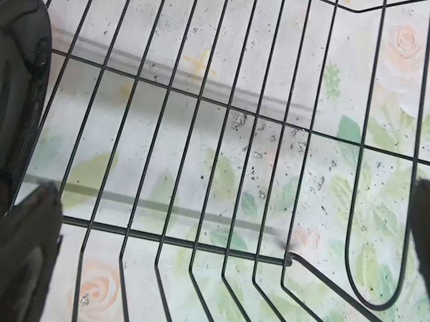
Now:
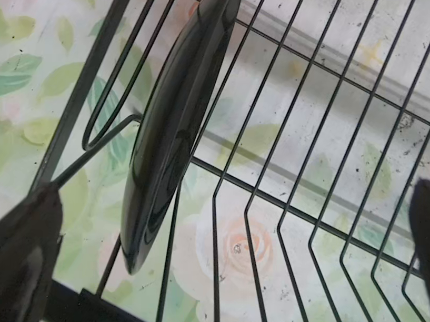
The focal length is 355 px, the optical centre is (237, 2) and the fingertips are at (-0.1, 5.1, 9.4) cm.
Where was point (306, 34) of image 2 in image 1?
[130, 54]
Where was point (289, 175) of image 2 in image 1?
[129, 199]
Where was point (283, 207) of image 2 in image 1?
[124, 232]
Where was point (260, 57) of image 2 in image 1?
[89, 86]
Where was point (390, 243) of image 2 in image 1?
[240, 240]
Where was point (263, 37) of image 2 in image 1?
[85, 62]
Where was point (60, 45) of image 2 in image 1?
out of view
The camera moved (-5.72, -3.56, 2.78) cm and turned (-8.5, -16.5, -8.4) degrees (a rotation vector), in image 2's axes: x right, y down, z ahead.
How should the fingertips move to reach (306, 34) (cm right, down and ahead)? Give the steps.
In image 1: (130, 54)
Lens distortion: small
With the camera's turn undone = (130, 54) rotated by (8.5, 16.5, 8.4) degrees = (233, -8)
Disparity in x = 233 - 306 = -73 px
Pixels from centre = 233 - 237 = -4 px
Depth = (focal length * move right - pixels from centre * move ahead) / disparity = (355 * (-5.72) - (-4) * 2.78) / (-73) = (-2030.6 - (-11.12)) / (-73) = -2019.48 / (-73) = 27.7 cm
Right of the camera = (x - centre x) * depth / focal length = (306 - 237) * 27.7 / 355 = 5.4 cm
Down from the camera = (y - centre y) * depth / focal length = (34 - 2) * 27.7 / 355 = 2.5 cm
Offset = (right, down, depth) - fingertips = (5.4, 2.5, 27.7) - (-0.1, 5.1, 9.4) = (5.5, -2.6, 18.3) cm
Is that point where the fingertips would close? no
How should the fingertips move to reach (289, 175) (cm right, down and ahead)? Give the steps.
In image 1: (129, 199)
Lens distortion: small
With the camera's turn undone = (129, 199) rotated by (8.5, 16.5, 8.4) degrees = (217, 119)
Disparity in x = 217 - 289 = -72 px
Pixels from centre = 217 - 237 = -20 px
Depth = (focal length * move right - pixels from centre * move ahead) / disparity = (355 * (-5.72) - (-20) * 2.78) / (-72) = (-2030.6 - (-55.6)) / (-72) = -1975 / (-72) = 27.4 cm
Right of the camera ~ 4.0 cm
Down from the camera ~ 12.5 cm
Offset = (right, down, depth) - fingertips = (4.0, 12.5, 27.4) - (-0.1, 5.1, 9.4) = (4.1, 7.4, 18.0) cm
Is that point where the fingertips would close? no
